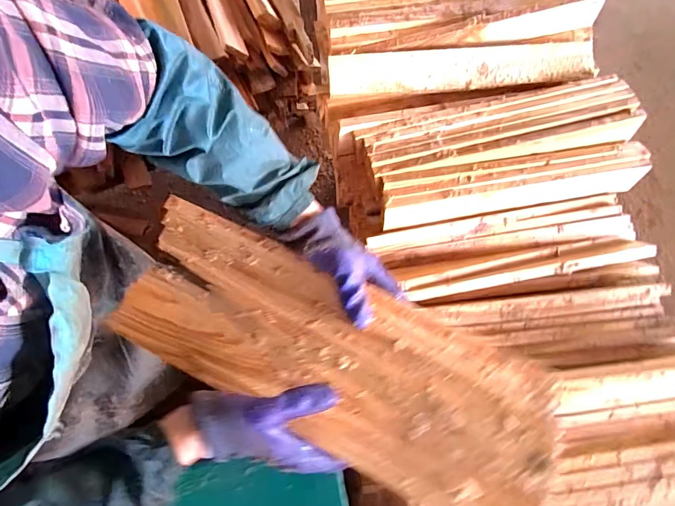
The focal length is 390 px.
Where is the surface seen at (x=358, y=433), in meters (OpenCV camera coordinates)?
(0.021, 0.182, 0.395)

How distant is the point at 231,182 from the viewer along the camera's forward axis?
1.233ft

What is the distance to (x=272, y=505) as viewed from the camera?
1.513 feet

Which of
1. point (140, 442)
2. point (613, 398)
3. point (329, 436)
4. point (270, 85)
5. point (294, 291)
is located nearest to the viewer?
point (140, 442)

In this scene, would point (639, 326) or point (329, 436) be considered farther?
point (639, 326)

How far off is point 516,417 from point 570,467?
30.0cm

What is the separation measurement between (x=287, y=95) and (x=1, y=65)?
101.6 centimetres

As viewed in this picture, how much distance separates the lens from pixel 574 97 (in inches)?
28.36

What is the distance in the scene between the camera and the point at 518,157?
716 millimetres

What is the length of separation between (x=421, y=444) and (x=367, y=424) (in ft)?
0.188

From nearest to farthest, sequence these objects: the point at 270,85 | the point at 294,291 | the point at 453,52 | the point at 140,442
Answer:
the point at 140,442 < the point at 294,291 < the point at 453,52 < the point at 270,85

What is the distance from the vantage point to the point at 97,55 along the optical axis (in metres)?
0.249

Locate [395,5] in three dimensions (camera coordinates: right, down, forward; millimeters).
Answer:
(113, -482, 761)

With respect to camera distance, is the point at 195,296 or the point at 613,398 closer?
the point at 195,296

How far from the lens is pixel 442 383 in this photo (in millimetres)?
409

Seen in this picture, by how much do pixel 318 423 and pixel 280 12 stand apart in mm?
1038

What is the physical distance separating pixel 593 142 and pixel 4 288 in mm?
871

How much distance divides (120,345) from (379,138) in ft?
1.826

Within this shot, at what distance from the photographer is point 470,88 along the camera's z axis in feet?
2.449

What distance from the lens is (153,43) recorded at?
308mm

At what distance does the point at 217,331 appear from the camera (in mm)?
429

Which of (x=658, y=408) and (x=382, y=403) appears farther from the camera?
(x=658, y=408)

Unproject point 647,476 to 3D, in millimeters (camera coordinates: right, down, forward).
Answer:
(457, 330, 575)
